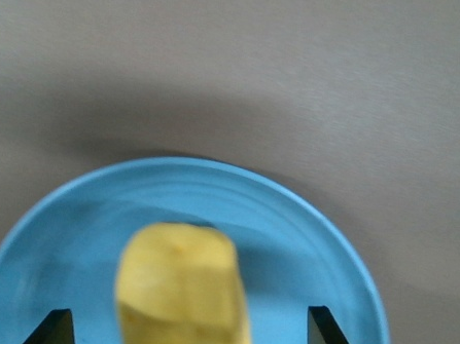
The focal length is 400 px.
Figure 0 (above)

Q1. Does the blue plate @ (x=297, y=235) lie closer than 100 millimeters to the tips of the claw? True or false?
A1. True.

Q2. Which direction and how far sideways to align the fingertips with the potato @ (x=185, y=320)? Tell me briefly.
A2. About 2 millimeters to the left.

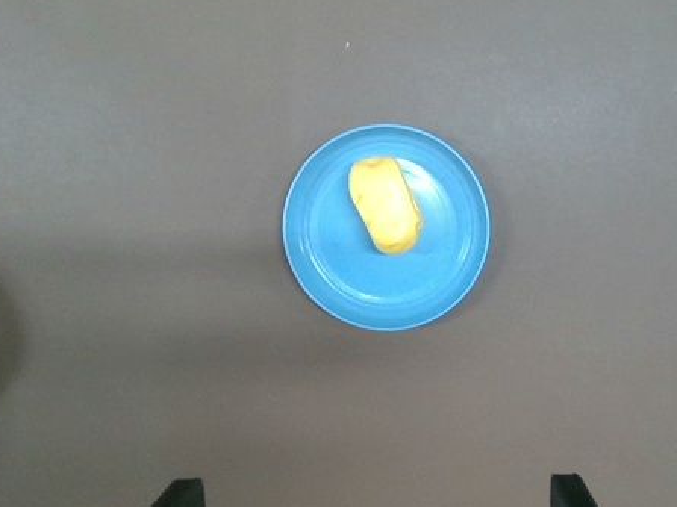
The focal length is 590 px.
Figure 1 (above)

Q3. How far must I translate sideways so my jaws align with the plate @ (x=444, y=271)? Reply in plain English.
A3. 42 millimeters to the right to line up with the plate @ (x=444, y=271).

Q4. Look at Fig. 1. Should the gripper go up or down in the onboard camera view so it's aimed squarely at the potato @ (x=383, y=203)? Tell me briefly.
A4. In the picture, up.

